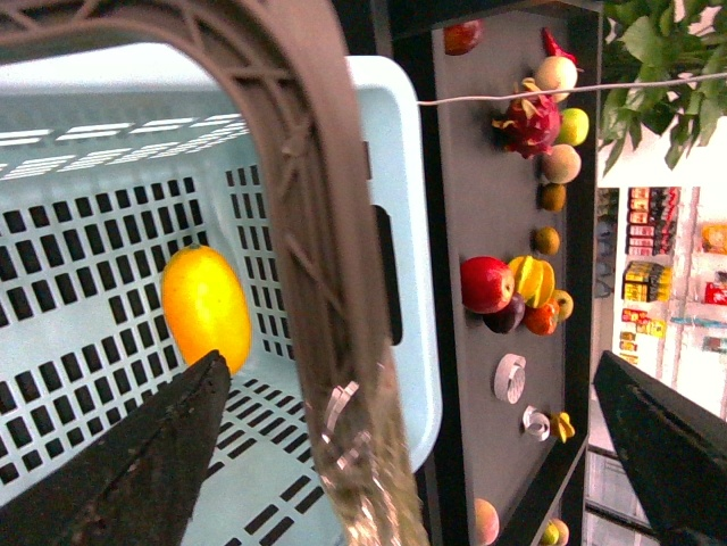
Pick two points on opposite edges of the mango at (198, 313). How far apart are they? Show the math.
Real span ≈ 6.0 cm
Edges: (166, 322), (246, 302)
Span in pixels = sqrt((246 - 166)^2 + (322 - 302)^2) = 82 px
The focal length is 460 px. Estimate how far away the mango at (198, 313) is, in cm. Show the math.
Depth = focal length * real span / span in pixels = 460 * 6.0 / 82 = 33.7 cm
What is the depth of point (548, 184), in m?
1.044
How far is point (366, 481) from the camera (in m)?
0.087
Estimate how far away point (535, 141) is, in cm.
79.2
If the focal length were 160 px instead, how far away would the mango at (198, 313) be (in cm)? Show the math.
Depth = focal length * real span / span in pixels = 160 * 6.0 / 82 = 11.7 cm
